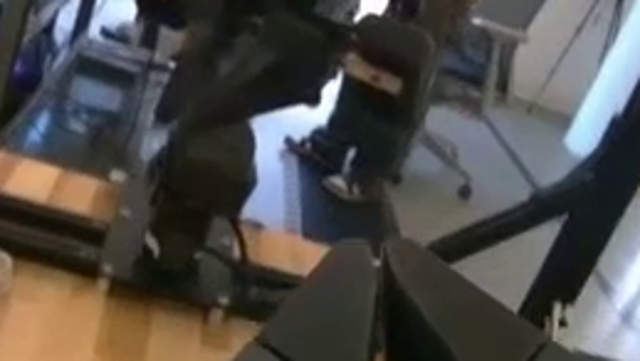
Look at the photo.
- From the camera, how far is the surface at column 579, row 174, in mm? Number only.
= 731
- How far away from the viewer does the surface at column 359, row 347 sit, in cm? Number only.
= 7.5
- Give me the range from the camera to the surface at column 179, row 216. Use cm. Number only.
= 72.6
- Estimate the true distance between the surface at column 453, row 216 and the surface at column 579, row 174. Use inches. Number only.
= 99.6
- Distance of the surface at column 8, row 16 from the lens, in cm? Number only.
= 188.5
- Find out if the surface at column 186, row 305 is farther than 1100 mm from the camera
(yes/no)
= No
